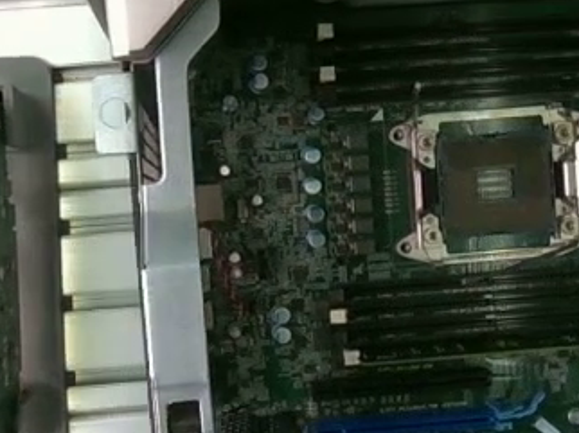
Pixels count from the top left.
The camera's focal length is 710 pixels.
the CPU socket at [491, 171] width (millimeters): 81
